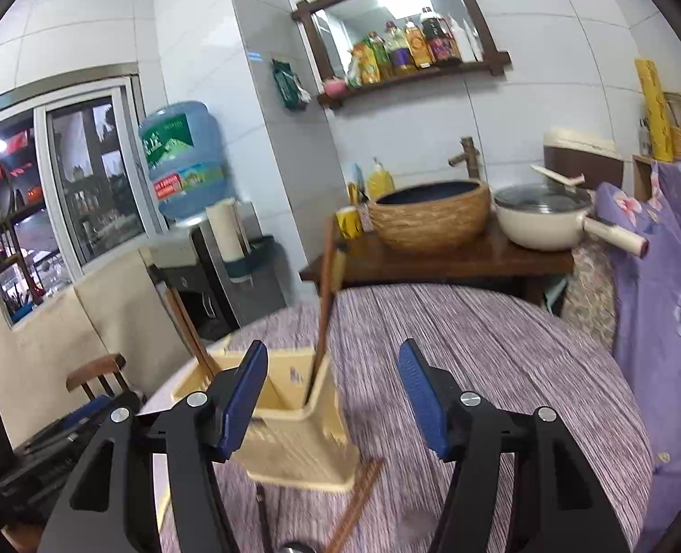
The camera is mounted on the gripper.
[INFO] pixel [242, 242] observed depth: 76.9 cm
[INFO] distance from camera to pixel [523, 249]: 60.5 cm
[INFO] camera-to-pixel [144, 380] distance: 81.0 cm
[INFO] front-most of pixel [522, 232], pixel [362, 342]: Pixel [362, 342]
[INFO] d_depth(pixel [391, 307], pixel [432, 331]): 10.3 cm
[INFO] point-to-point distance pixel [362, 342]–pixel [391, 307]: 11.2 cm
